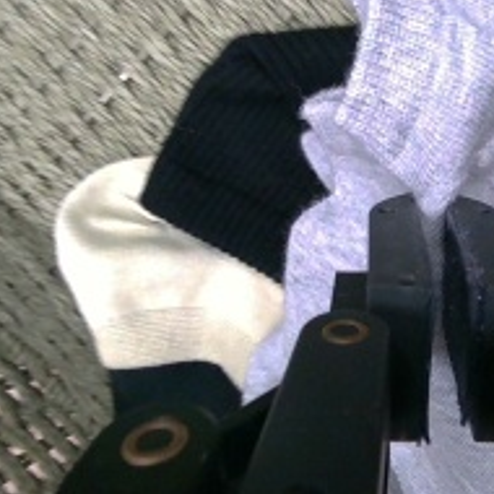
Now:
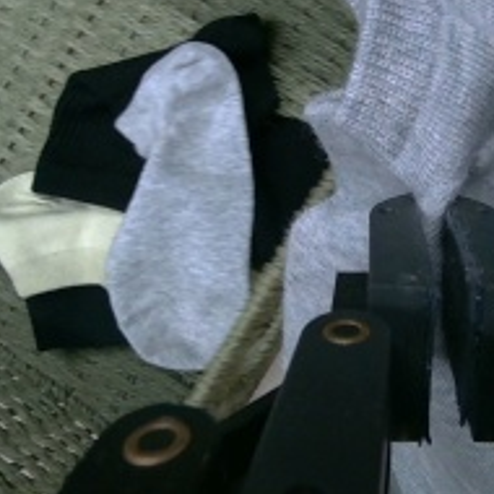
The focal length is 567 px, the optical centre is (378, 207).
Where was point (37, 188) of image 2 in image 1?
[149, 203]
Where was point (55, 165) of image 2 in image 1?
[184, 173]
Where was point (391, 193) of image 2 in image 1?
moved
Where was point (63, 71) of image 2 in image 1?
[209, 3]
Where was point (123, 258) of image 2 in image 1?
[280, 373]
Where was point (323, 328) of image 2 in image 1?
on the gripper
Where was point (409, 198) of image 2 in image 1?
moved
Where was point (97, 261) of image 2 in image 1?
[224, 333]
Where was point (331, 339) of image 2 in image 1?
on the gripper
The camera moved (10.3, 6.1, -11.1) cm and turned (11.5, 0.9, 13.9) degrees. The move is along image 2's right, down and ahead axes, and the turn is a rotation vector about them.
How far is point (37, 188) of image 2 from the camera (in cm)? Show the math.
In image 1: (149, 203)
Lens distortion: small
With the camera's turn undone = (149, 203) rotated by (-11.5, -0.9, -13.9) degrees = (152, 376)
Disparity in y = 376 − 188 = 188 px
Pixels from centre = 376 − 207 = 169 px
Depth = (focal length × move down − pixels from centre × move ahead) / disparity = (567 × 6.1 − 169 × (-11.1)) / 188 = (3458.7 − (-1875.9)) / 188 = 5334.6 / 188 = 28.4 cm
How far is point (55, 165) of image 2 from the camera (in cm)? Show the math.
In image 1: (184, 173)
Lens distortion: small
With the camera's turn undone = (184, 173) rotated by (-11.5, -0.9, -13.9) degrees = (182, 336)
Disparity in y = 336 − 165 = 171 px
Pixels from centre = 336 − 207 = 129 px
Depth = (focal length × move down − pixels from centre × move ahead) / disparity = (567 × 6.1 − 129 × (-11.1)) / 171 = (3458.7 − (-1431.9)) / 171 = 4890.6 / 171 = 28.6 cm
